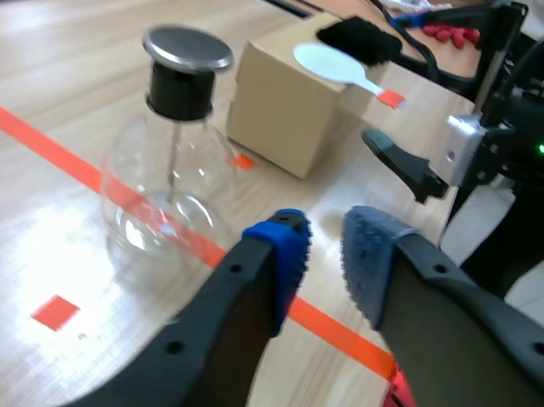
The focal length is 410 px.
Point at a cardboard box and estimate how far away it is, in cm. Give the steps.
Location: (284, 113)
Edge pixels: (247, 45), (334, 124)
Apparent size = √((334 - 247)² + (124 - 45)²) = 118 px
True size ≈ 10.5 cm
Distance = focal length · true size / apparent size = 410 · 10.5 / 118 = 36.5 cm
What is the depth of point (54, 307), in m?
0.260
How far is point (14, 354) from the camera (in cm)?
23.6
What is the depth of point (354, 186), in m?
0.428
